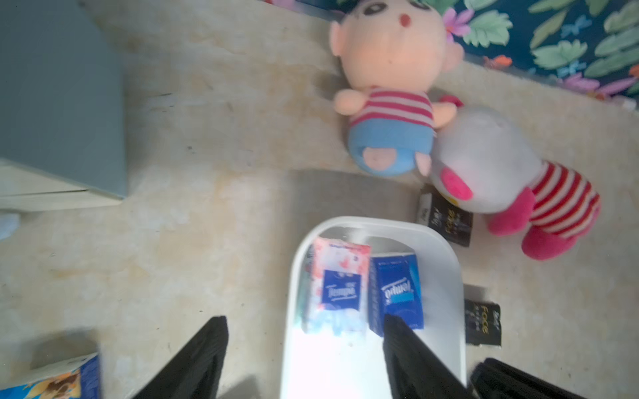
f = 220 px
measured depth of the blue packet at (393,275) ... 21.9 centimeters.
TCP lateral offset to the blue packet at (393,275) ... 8.2 centimeters right.
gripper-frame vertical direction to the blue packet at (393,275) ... Down.
